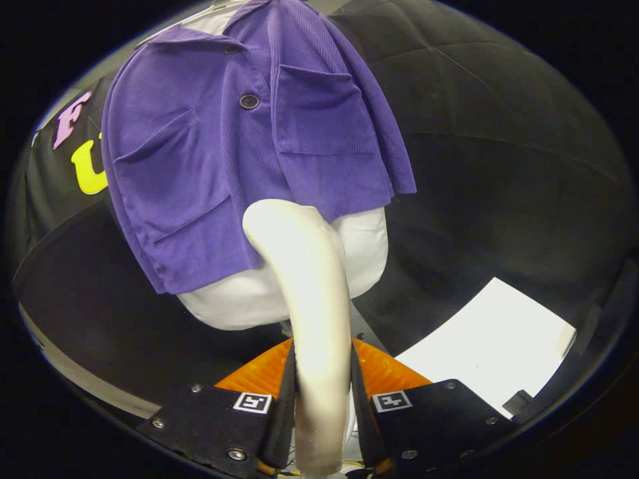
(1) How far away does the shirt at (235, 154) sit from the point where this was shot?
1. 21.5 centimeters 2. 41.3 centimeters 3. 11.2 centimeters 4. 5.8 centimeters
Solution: 1
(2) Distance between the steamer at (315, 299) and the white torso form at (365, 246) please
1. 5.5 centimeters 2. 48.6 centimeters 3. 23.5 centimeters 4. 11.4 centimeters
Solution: 3
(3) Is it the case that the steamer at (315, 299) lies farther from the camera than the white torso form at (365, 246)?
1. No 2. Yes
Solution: 1
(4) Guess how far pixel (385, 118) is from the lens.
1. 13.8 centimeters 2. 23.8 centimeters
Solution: 2
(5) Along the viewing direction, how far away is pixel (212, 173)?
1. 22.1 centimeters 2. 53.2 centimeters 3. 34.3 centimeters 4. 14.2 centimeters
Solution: 1
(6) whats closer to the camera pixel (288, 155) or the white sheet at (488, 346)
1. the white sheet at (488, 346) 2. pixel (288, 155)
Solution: 2
